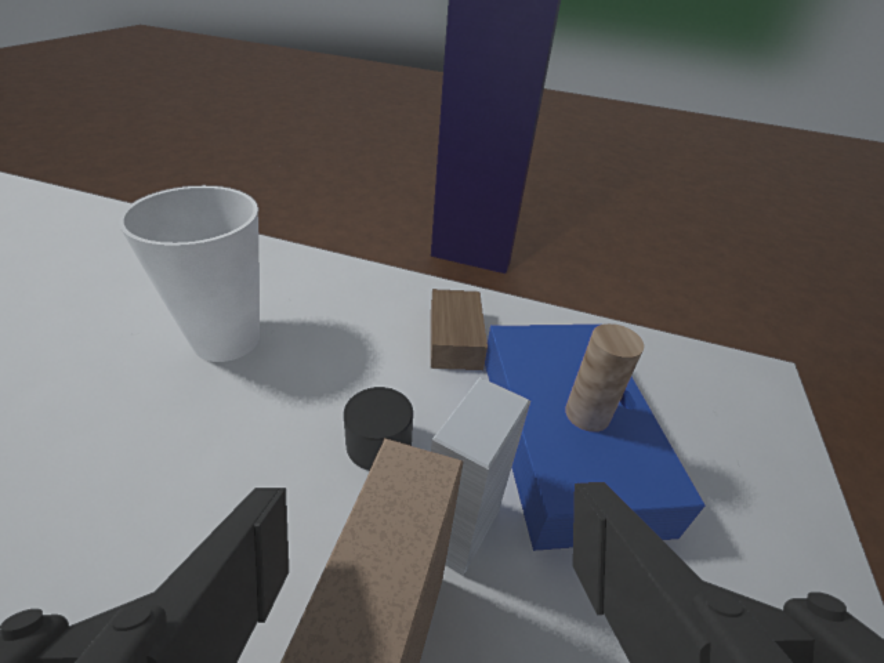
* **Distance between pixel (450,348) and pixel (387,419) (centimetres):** 7.5
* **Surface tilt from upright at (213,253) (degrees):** 7
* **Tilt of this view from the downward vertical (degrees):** 50
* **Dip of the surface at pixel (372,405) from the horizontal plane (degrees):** 0
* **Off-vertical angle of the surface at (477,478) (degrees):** 0
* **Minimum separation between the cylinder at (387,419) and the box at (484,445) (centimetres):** 3.3
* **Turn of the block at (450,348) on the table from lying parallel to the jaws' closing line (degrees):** 90
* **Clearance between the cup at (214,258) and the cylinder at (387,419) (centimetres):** 8.8
